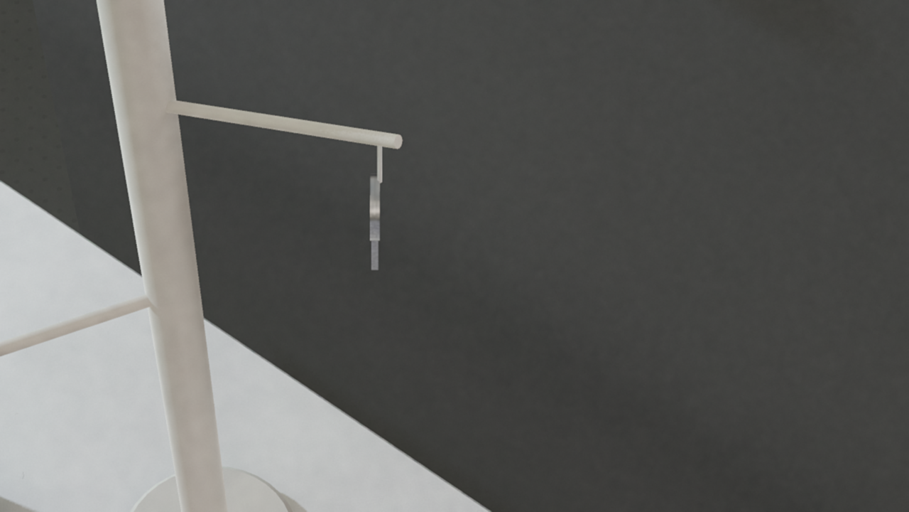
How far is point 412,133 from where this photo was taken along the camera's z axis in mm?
1122

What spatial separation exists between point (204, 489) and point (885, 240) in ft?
1.260

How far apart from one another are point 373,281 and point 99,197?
300 mm

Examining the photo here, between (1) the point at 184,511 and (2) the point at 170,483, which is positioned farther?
(2) the point at 170,483

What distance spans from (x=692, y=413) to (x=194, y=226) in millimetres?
444

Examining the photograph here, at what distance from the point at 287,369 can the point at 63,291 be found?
0.289 metres

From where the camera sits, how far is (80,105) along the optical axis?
1378mm

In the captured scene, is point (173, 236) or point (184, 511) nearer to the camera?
point (173, 236)

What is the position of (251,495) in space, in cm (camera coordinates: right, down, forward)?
(-12.0, 14.1, 109.5)

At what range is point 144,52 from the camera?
0.734m

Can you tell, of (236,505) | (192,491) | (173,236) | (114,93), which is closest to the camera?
(114,93)

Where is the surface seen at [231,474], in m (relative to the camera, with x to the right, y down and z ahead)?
(-0.133, 0.130, 1.103)

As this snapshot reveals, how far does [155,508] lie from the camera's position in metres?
1.087

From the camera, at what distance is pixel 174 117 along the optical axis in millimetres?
776

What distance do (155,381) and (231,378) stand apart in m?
0.048

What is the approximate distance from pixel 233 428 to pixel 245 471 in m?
0.041

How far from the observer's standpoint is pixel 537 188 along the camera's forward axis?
1.077 m

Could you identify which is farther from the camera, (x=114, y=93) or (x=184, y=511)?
(x=184, y=511)

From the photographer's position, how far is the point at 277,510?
3.575 ft

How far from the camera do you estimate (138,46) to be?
73.0 cm

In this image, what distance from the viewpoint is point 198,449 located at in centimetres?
97.1

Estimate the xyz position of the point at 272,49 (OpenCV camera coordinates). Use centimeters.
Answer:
(-11.4, -12.9, 115.9)

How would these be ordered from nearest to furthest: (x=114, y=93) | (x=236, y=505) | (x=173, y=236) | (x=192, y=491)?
(x=114, y=93), (x=173, y=236), (x=192, y=491), (x=236, y=505)
